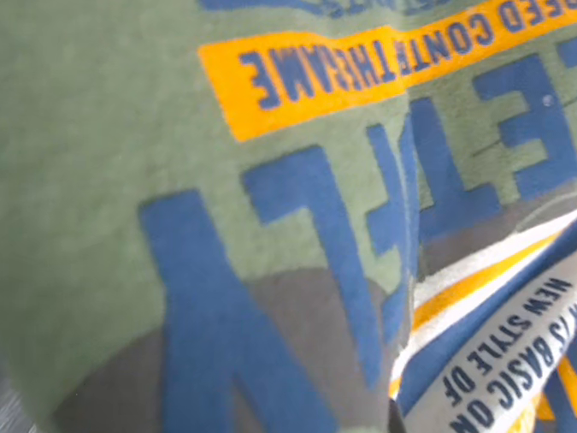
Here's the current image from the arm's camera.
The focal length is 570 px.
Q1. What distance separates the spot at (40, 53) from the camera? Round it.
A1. 6 centimetres from the camera.

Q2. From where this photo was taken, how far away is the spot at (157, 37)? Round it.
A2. 7 centimetres, roughly.

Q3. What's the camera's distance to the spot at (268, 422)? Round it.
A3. Maybe 7 centimetres.

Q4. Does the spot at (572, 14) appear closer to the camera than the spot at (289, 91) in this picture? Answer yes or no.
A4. no

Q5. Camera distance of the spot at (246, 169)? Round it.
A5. Roughly 7 centimetres.

